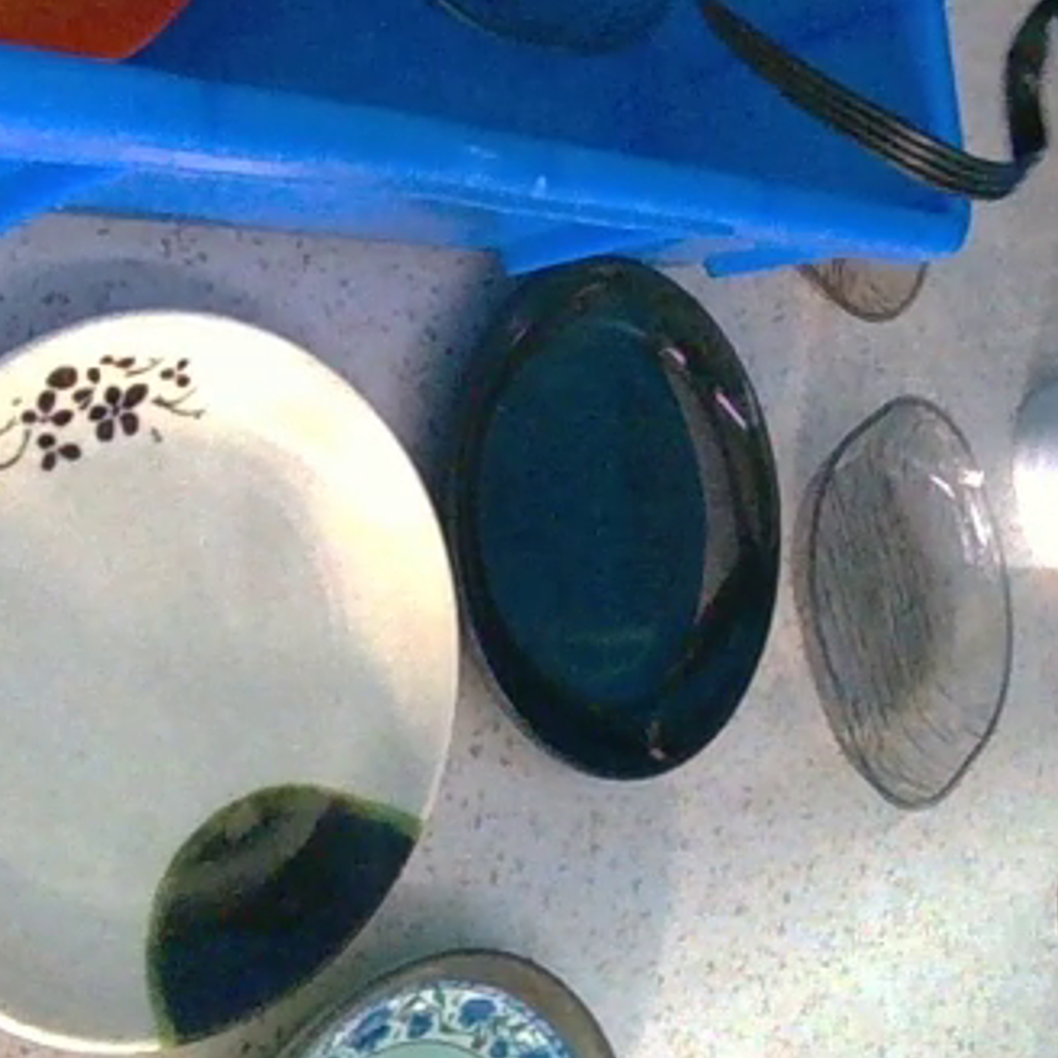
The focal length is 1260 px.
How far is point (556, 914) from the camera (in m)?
0.352
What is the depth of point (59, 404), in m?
0.261
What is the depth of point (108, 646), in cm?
26.9
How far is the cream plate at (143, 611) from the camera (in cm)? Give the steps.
True size ≈ 14.8 cm
Edge pixels: (125, 1051), (161, 313)
Apparent size = sqrt((161 - 125)^2 + (1051 - 313)^2) = 739 px
Distance from the camera = focal length * true size / apparent size = 1260 * 14.8 / 739 = 25.2 cm
